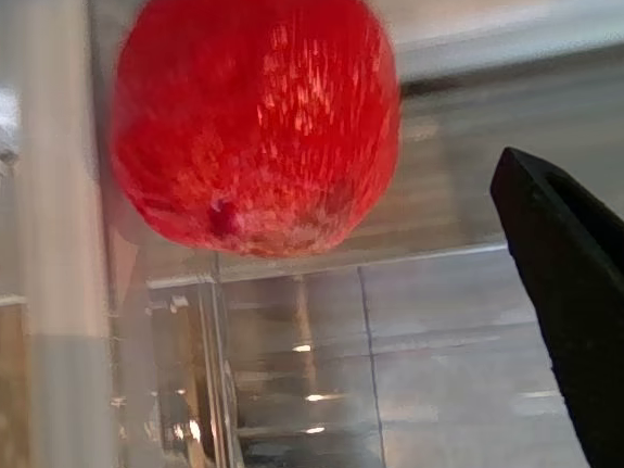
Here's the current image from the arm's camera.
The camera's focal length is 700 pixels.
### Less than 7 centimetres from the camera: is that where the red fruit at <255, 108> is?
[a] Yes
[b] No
b

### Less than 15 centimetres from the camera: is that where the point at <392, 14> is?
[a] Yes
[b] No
b

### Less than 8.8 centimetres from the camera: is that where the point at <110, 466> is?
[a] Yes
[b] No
b

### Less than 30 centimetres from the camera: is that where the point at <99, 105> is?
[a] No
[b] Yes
b

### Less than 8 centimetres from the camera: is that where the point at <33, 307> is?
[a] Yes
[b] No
b

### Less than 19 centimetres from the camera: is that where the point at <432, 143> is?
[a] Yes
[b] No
b

